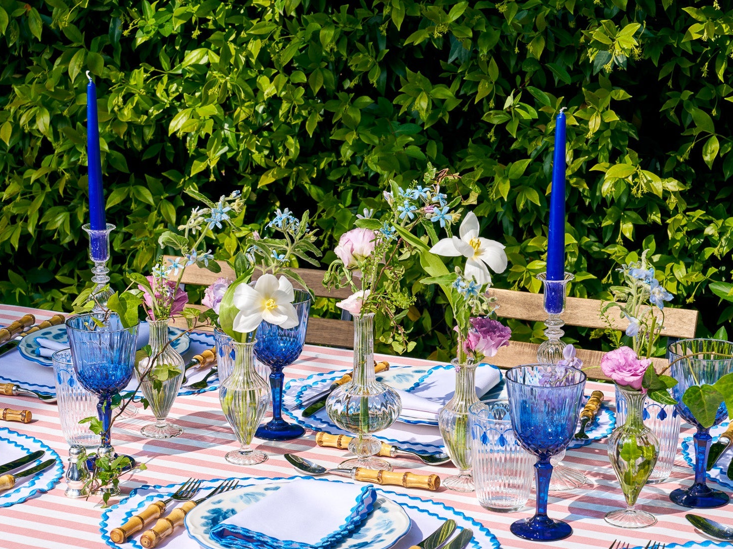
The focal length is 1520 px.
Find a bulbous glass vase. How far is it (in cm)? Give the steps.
Position in the image: (363, 403)
Edges: (361, 315), (368, 468)
Apparent size = √((368 − 361)² + (468 − 315)²) = 153 px
Physical size ≈ 18.1 cm
Depth = focal length × physical size / apparent size = 1520 × 18.1 / 153 = 179.8 cm
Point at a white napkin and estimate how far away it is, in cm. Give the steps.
Position in the image: (298, 519)
Edges: (214, 538), (376, 499)
Apparent size = √((376 − 214)² + (538 − 499)²) = 167 px
Physical size ≈ 17.3 cm
Depth = focal length × physical size / apparent size = 1520 × 17.3 / 167 = 157.5 cm
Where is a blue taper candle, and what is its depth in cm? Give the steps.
Position in the image: (93, 162)
Edges: (87, 72), (103, 256)
Apparent size = √((103 − 87)² + (256 − 72)²) = 185 px
Physical size ≈ 22.3 cm
Depth = focal length × physical size / apparent size = 1520 × 22.3 / 185 = 183.2 cm
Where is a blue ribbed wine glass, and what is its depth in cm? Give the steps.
Position in the image: (544, 432)
Edges: (542, 541), (546, 365)
Apparent size = √((546 − 542)² + (541 − 365)²) = 176 px
Physical size ≈ 18.0 cm
Depth = focal length × physical size / apparent size = 1520 × 18.0 / 176 = 155.5 cm
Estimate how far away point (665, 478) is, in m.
1.73
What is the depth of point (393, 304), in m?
1.76
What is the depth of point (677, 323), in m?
2.20
